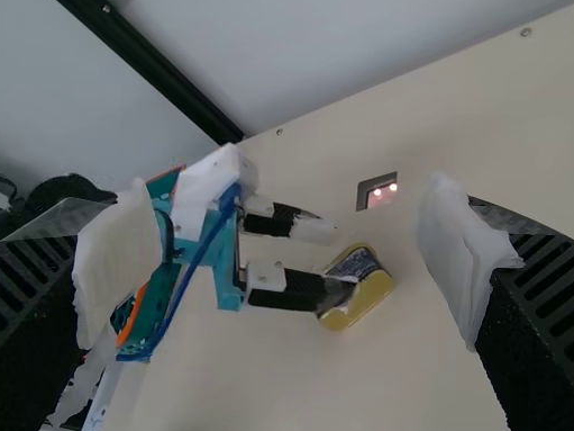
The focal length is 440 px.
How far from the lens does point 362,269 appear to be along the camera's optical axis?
1.618 ft

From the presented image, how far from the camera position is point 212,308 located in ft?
2.276

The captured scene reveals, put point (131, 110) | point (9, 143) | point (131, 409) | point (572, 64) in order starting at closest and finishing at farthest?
point (572, 64) < point (131, 409) < point (131, 110) < point (9, 143)

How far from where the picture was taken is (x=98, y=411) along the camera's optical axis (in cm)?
121.1

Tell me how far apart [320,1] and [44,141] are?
0.784 m

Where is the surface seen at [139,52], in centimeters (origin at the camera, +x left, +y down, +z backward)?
(25.7, -28.5, -78.1)

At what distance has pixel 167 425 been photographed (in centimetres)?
62.4

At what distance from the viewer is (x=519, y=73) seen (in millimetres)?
549

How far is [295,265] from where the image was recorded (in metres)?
0.626

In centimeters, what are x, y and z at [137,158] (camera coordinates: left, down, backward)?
(36.0, -13.9, -108.8)

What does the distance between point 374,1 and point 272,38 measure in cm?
18.3

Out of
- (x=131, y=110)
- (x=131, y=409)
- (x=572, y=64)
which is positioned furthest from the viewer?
(x=131, y=110)

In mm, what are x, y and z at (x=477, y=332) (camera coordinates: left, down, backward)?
(-41, 25, -92)

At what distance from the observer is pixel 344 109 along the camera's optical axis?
2.432ft

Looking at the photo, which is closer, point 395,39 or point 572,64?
point 572,64

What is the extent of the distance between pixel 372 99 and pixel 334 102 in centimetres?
13.4

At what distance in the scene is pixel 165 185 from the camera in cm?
94.7

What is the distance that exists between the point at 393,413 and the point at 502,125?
358 mm

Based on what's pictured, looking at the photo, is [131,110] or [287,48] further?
[131,110]

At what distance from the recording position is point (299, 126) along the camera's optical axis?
796 mm

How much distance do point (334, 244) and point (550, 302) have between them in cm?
52.7

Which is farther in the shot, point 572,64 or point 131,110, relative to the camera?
point 131,110

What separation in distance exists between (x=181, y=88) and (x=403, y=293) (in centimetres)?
57.2
